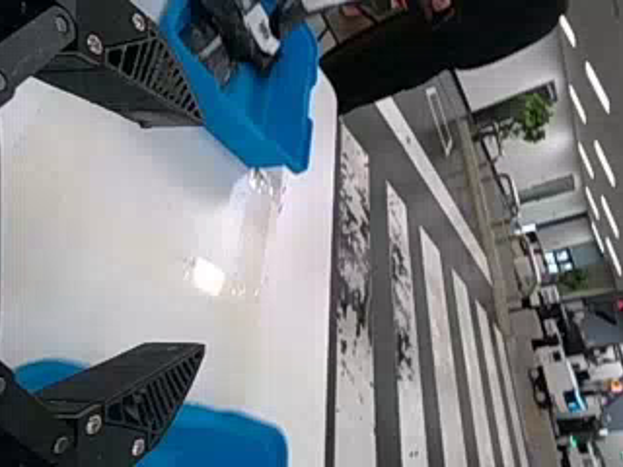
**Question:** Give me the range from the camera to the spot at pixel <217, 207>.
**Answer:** About 0.52 m.

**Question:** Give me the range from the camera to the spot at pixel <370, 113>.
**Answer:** About 3.67 m.

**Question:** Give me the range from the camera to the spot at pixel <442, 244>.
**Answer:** About 4.61 m.

